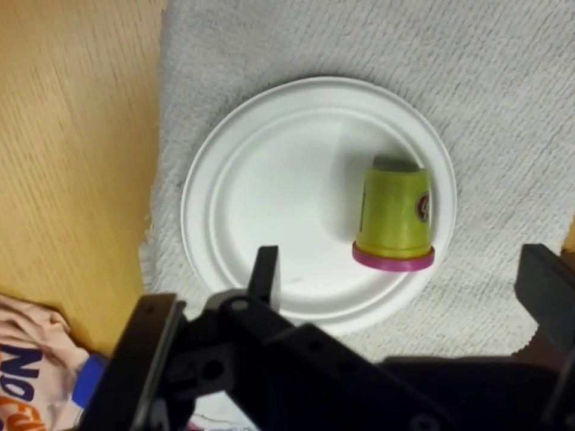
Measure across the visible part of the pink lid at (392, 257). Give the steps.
Real size ≈ 4.7 cm
Edges: (352, 255), (433, 260)
Size in the image = √((433 − 352)² + (260 − 255)²) = 81 px
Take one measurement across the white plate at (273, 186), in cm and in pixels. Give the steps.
Real size ≈ 17.0 cm
Edges: (197, 153), (447, 244)
Size in the image = √((447 − 197)² + (244 − 153)²) = 266 px
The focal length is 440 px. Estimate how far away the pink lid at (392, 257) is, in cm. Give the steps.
Distance = focal length × real size ÷ size in the image = 440 × 4.7 ÷ 81 = 25.5 cm
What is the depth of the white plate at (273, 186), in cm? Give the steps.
Distance = focal length × real size ÷ size in the image = 440 × 17.0 ÷ 266 = 28.1 cm
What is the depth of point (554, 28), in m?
0.260
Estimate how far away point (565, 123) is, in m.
0.282
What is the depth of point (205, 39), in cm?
23.9
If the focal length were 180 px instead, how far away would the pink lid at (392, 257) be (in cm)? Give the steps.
Distance = focal length × real size ÷ size in the image = 180 × 4.7 ÷ 81 = 10.4 cm
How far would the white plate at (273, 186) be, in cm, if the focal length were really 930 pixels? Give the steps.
Distance = focal length × real size ÷ size in the image = 930 × 17.0 ÷ 266 = 59.4 cm
